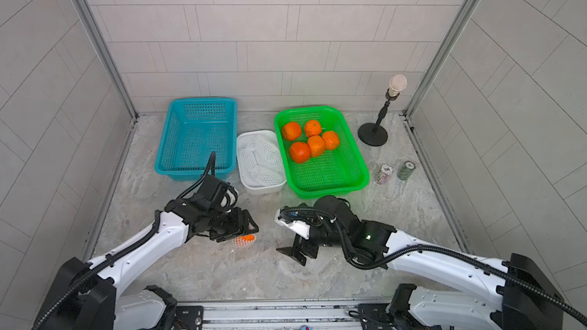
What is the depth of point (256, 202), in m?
0.963
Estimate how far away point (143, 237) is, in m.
0.505
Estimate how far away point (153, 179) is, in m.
1.013
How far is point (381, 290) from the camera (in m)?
0.793
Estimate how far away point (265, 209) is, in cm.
94.8
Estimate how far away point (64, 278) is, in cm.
41.4
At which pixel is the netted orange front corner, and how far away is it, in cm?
(331, 140), 105.7 cm
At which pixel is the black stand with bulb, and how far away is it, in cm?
(374, 135), 114.0 cm
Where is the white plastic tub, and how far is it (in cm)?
(261, 161), 102.3 cm
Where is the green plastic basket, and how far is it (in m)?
(321, 156), 1.078 m
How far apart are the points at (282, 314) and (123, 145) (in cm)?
85.0
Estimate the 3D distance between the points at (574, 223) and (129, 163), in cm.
122.9
